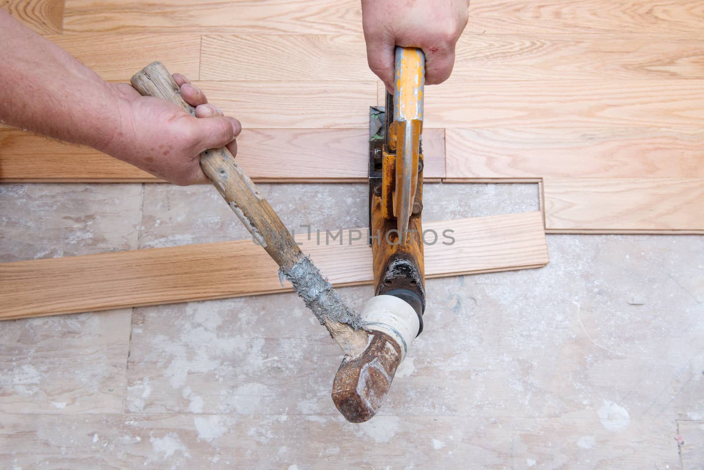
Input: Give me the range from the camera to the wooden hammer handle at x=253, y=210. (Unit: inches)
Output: Approximately 24.0 inches.
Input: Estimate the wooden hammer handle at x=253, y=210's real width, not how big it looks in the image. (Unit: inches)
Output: Approximately 1.3 inches.
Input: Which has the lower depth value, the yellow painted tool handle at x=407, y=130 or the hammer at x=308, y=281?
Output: The yellow painted tool handle.
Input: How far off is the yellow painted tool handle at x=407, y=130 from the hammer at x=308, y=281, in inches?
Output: Approximately 7.6 inches.
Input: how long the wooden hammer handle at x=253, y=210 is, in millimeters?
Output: Approximately 358 millimeters.
